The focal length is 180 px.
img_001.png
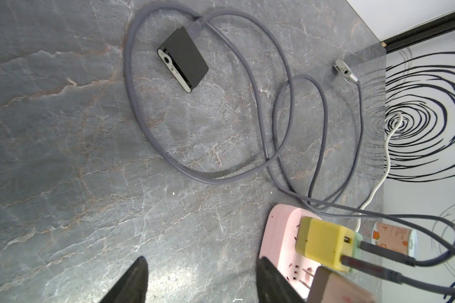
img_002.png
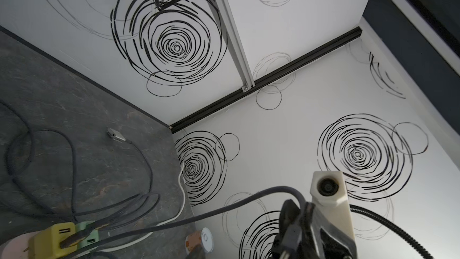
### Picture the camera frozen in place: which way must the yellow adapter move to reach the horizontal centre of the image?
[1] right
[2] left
1

